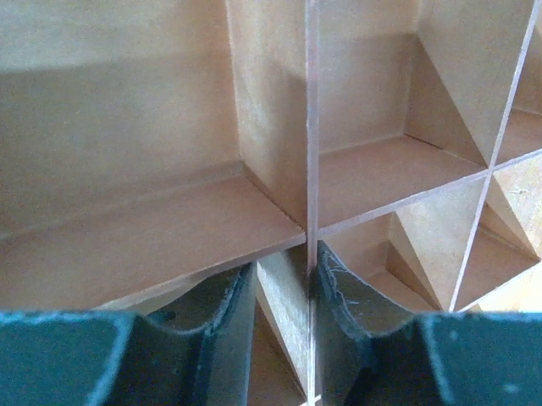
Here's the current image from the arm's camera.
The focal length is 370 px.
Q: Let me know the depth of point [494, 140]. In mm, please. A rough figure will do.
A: 149 mm.
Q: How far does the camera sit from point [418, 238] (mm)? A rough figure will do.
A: 195 mm.
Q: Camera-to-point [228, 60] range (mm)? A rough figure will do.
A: 138 mm.
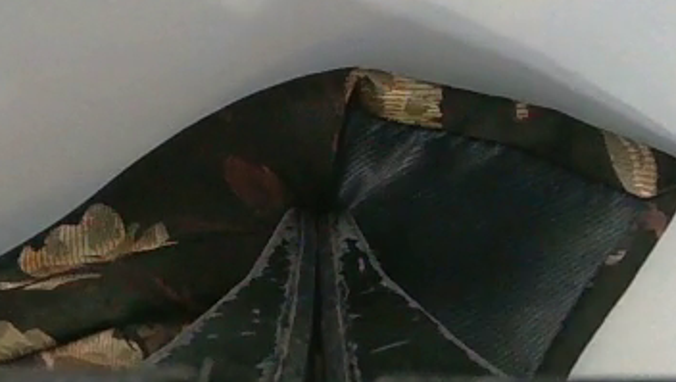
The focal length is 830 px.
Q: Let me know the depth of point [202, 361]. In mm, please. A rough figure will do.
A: 83 mm.
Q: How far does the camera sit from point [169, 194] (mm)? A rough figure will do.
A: 156 mm.
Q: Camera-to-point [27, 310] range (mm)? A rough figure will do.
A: 175 mm.
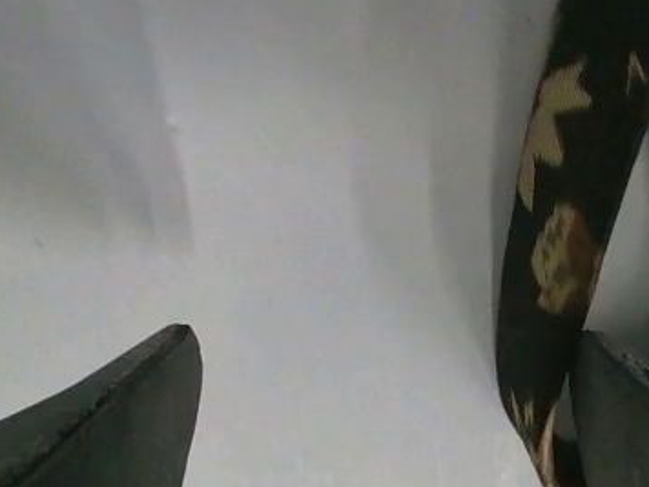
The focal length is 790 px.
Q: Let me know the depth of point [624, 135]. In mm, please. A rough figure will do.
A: 129 mm.
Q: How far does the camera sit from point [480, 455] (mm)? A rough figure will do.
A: 192 mm.
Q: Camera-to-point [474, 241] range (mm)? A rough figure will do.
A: 172 mm.
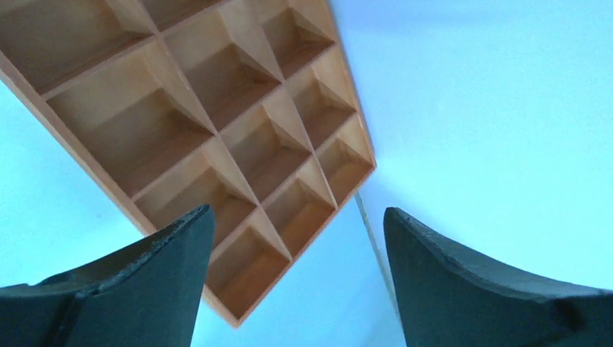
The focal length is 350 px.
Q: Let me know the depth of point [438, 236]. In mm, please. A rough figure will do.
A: 108 mm.
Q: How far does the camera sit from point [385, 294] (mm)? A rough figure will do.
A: 657 mm.
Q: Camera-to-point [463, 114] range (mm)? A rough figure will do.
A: 335 mm.
